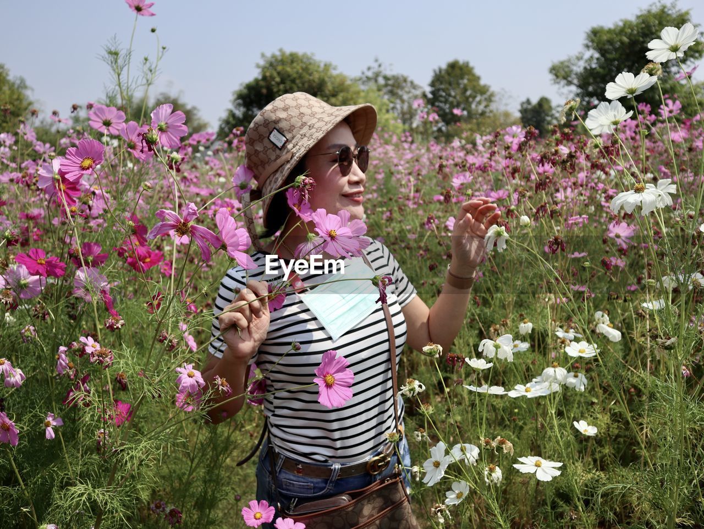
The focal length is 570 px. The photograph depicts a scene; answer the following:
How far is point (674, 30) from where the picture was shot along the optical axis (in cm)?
117

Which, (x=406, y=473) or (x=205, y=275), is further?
(x=205, y=275)

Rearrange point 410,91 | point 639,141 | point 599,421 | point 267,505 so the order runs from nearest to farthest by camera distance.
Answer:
point 267,505 → point 599,421 → point 639,141 → point 410,91

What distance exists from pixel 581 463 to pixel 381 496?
798 mm

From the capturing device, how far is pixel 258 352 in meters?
1.41

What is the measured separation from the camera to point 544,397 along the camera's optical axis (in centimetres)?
188

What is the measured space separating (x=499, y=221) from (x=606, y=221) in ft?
6.01

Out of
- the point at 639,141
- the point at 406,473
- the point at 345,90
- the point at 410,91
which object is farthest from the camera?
the point at 410,91

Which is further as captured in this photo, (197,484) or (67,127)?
(67,127)

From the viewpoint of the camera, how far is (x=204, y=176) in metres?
5.96

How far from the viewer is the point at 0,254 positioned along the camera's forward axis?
6.08 ft

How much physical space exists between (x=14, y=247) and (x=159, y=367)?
1331 millimetres

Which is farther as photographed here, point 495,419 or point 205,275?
point 205,275

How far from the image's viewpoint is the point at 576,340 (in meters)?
2.09

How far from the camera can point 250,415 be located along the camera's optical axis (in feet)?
8.54

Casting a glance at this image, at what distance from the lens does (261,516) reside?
1.18 metres

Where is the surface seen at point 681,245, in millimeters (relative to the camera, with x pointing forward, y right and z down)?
(1452, 832, -47)

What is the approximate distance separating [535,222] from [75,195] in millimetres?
1798

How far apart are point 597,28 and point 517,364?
2486cm

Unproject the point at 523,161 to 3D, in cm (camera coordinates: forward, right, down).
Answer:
(267, 80, -48)

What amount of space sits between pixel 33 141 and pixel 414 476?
298 centimetres

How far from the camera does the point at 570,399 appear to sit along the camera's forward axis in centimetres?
212

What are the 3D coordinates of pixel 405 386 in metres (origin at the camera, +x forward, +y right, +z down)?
(1.39, 0.13, 0.29)
